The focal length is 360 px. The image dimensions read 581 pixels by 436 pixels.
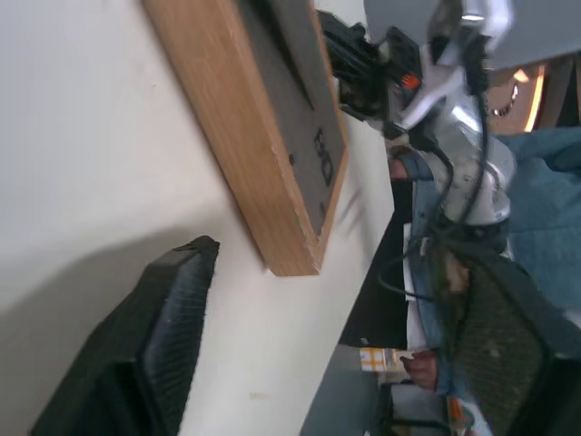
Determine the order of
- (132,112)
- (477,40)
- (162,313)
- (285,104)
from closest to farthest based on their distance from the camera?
(162,313) → (132,112) → (285,104) → (477,40)

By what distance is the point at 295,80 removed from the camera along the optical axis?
0.15 m

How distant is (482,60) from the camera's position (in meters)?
0.22

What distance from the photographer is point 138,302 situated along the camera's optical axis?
0.07 metres

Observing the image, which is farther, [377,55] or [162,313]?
[377,55]

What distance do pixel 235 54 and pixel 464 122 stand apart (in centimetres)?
23.8

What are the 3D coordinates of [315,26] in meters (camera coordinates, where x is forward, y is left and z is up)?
(0.196, -0.014, 0.107)

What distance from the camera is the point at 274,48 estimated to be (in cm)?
12.7

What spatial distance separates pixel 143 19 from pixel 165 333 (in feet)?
0.29

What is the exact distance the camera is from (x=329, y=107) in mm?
214

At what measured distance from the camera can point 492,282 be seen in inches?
2.93

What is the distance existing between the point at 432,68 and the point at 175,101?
0.20 m

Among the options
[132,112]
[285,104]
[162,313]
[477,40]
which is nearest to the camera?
[162,313]

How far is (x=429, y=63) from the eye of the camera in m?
0.24

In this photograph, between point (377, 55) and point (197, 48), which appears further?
point (377, 55)

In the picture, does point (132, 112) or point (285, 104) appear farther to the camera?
point (285, 104)

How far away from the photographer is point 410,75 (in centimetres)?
24.4

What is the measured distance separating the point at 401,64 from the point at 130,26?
0.634 ft

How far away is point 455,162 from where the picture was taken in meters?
0.31

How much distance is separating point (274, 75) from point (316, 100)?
0.06 metres

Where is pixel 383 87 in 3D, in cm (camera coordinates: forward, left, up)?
(25.2, -6.6, 9.3)

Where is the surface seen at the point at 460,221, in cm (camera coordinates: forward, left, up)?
(33.2, -15.9, -0.2)
